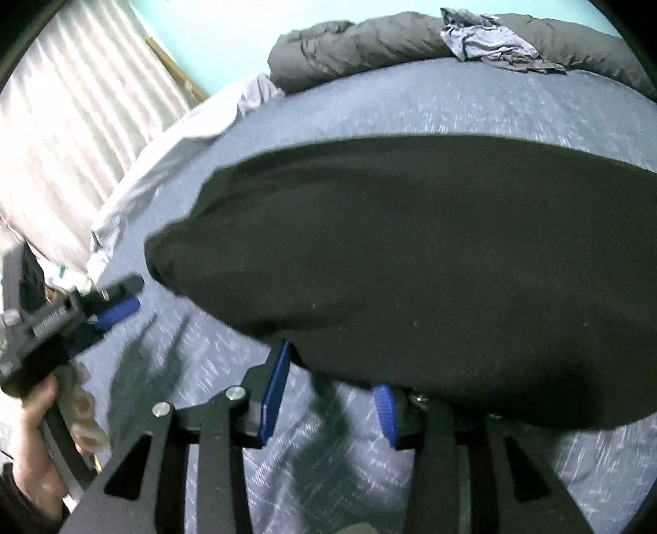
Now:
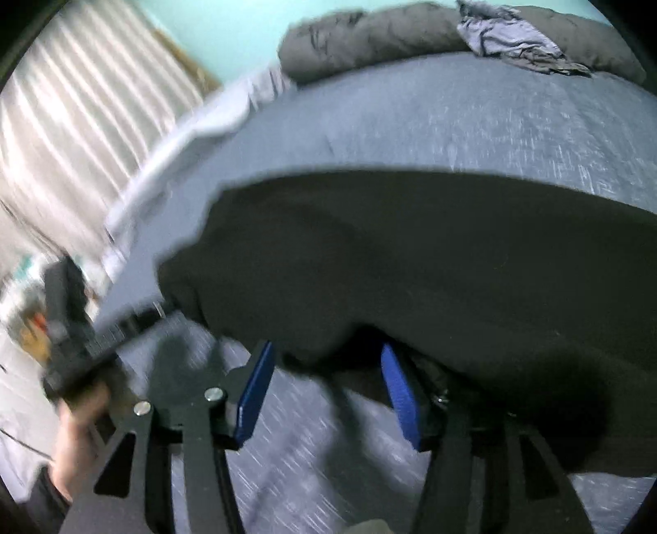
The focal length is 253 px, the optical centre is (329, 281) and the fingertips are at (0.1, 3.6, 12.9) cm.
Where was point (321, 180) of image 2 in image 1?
[321, 151]
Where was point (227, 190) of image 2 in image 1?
[222, 170]
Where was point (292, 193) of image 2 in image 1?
[292, 165]
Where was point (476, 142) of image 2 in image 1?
[465, 121]
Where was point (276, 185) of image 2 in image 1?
[276, 158]
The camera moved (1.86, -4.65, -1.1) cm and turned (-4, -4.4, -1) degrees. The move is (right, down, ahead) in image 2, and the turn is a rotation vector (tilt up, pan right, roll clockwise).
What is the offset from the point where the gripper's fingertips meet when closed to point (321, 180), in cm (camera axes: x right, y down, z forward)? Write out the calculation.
Same point in image 1: (321, 151)
Lens distortion: too large to triangulate
Depth ≈ 21.3 cm
Right of the camera ≈ -0.7 cm
Down from the camera ≈ -9.0 cm
From the fingertips = (right, down, depth) - fingertips = (-0.7, -9.0, 21.3) - (0.1, 3.6, 12.9) = (-0.8, -12.6, 8.4) cm
Between the fingers? no
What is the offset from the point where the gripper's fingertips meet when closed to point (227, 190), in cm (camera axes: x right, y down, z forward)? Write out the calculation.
Same point in image 1: (222, 170)
Lens distortion: too large to triangulate
Depth ≈ 29.1 cm
Right of the camera ≈ -13.1 cm
Down from the camera ≈ -11.7 cm
From the fingertips = (right, down, depth) - fingertips = (-13.1, -11.7, 29.1) - (0.1, 3.6, 12.9) = (-13.2, -15.3, 16.2) cm
Between the fingers? no
